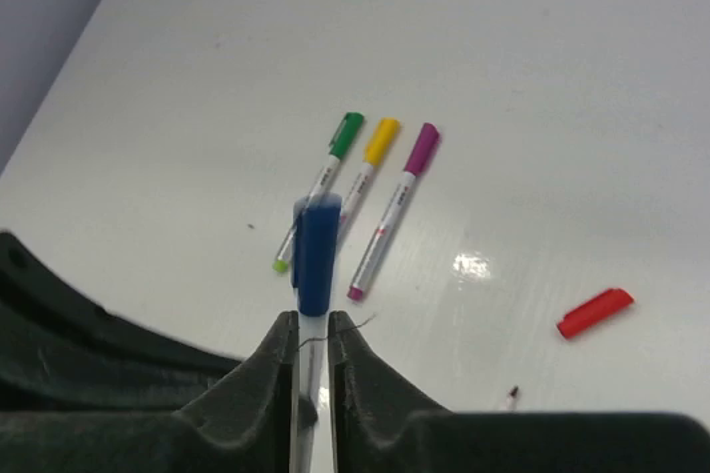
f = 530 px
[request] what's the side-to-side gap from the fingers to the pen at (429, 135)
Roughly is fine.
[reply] right: 8 cm
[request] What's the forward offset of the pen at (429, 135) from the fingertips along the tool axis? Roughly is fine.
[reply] 23 cm
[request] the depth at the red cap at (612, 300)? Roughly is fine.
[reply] 29 cm
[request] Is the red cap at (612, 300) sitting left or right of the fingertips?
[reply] right
